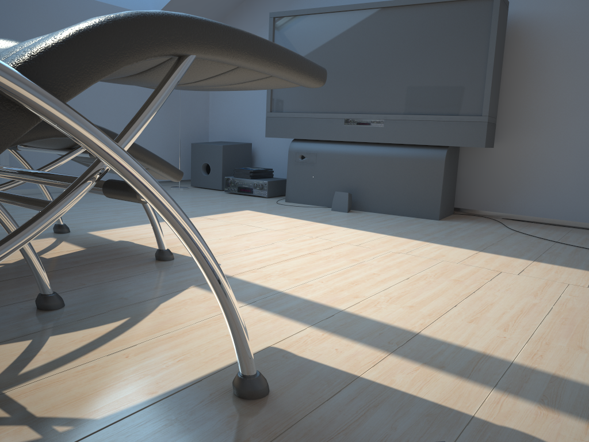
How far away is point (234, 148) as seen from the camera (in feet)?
15.2

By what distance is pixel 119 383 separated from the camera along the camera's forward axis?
1.05 m

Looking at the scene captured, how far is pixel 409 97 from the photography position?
11.4 ft

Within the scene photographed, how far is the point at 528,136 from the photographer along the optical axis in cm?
347

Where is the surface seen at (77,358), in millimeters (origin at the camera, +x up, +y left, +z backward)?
(-312, 490, -1154)

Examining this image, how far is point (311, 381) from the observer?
110 cm

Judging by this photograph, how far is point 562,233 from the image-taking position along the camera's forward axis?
3.10 metres

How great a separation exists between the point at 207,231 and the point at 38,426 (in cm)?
184

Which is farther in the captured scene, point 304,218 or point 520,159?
point 520,159

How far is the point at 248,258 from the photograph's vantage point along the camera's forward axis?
216cm

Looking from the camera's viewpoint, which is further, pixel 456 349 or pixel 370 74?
pixel 370 74

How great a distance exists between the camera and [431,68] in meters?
3.37

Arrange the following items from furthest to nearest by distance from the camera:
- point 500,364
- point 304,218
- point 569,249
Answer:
point 304,218 > point 569,249 > point 500,364

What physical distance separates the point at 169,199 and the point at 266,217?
246 cm

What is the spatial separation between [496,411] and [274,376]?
45 cm

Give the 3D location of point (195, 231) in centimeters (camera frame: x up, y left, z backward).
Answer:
(-2, 16, -84)

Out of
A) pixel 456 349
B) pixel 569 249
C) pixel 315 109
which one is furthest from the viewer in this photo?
pixel 315 109

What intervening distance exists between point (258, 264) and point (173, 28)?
1346mm

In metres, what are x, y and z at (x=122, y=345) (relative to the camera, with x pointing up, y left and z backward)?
(-0.30, 0.42, -1.24)

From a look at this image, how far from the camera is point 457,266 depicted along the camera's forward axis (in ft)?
7.11

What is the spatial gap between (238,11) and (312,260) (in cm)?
346

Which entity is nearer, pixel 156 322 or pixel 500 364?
pixel 500 364

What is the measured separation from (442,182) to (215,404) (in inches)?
107
